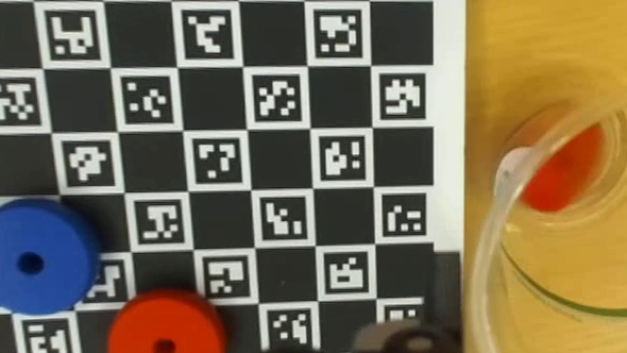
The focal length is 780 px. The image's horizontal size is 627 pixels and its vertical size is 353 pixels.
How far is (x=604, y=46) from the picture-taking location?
254mm

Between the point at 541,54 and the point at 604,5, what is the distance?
0.026m

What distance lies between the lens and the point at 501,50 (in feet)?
0.843

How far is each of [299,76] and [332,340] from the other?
0.303ft

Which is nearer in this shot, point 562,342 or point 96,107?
point 96,107

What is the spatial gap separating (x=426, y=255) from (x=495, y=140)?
47mm

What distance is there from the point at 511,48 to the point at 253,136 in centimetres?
9.0

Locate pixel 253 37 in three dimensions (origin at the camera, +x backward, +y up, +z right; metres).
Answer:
(-0.251, 0.043, -0.018)

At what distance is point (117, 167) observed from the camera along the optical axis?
0.866 feet

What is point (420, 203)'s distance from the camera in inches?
10.24

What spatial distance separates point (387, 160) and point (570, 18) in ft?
0.255

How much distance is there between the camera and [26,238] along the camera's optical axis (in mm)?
261

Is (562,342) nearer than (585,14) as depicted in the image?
No

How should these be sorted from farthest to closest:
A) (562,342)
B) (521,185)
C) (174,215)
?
(562,342), (174,215), (521,185)

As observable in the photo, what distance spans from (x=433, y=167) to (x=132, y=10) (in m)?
0.105

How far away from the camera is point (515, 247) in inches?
10.96

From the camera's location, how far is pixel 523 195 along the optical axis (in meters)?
0.255

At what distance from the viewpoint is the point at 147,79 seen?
0.256 metres

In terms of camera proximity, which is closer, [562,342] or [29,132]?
[29,132]

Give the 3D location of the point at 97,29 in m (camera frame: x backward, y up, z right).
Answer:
(-0.254, 0.045, -0.064)

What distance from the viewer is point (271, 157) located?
260mm

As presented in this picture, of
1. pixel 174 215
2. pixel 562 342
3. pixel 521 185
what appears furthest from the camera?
pixel 562 342

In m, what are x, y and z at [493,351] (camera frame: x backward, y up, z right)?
(-0.287, -0.066, 0.068)
